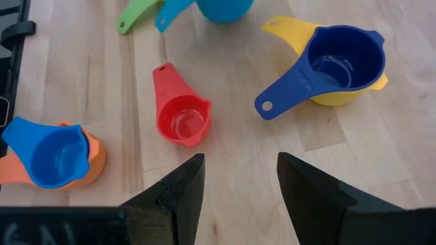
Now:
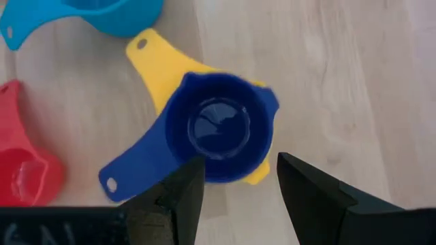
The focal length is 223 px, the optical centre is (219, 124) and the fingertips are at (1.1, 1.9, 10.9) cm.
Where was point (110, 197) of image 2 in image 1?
[263, 117]
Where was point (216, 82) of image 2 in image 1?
[335, 33]
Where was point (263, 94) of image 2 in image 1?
[372, 33]
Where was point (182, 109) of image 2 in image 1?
[313, 53]
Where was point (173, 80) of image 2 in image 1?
[304, 36]
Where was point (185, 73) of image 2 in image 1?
[315, 27]
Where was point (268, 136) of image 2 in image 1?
[382, 59]
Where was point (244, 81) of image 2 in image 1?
[357, 28]
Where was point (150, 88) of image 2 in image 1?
[290, 43]
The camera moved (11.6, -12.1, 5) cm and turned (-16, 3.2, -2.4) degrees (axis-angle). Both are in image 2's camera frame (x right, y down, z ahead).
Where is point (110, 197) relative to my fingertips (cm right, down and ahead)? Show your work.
In image 1: (263, 117)
Lens distortion: small
With the camera's turn undone = (263, 117) rotated by (16, -3.2, 2.4) degrees = (254, 55)
Shift in x = 254 - 110 = 144 px
Pixels from centre = 254 - 219 = 35 px
Depth = (focal length * move right - pixels from centre * move ahead) / shift = (223 * 11.6 - 35 * 5) / 144 = (2586.8 - 175) / 144 = 2411.8 / 144 = 16.7 cm
Right of the camera = (x - centre x) * depth / focal length = (110 - 219) * 16.7 / 223 = -8.2 cm
Down from the camera = (y - centre y) * depth / focal length = (197 - 124) * 16.7 / 223 = 5.5 cm
From the fingertips = (right, down, depth) - fingertips = (-8.2, 5.5, 16.7) - (1.1, 1.9, 10.9) = (-9.3, 3.6, 5.8) cm
Between the fingers? no
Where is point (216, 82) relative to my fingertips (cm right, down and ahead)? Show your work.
In image 1: (335, 33)
Lens distortion: small
With the camera's turn undone = (335, 33) rotated by (16, -3.2, 2.4) degrees = (343, -41)
Shift in x = 343 - 216 = 127 px
Pixels from centre = 343 - 219 = 124 px
Depth = (focal length * move right - pixels from centre * move ahead) / shift = (223 * 11.6 - 124 * 5) / 127 = (2586.8 - 620) / 127 = 1966.8 / 127 = 15.5 cm
Right of the camera = (x - centre x) * depth / focal length = (216 - 219) * 15.5 / 223 = -0.2 cm
Down from the camera = (y - centre y) * depth / focal length = (82 - 124) * 15.5 / 223 = -2.9 cm
From the fingertips = (right, down, depth) - fingertips = (-0.2, -2.9, 15.5) - (1.1, 1.9, 10.9) = (-1.3, -4.8, 4.6) cm
Between the fingers? no
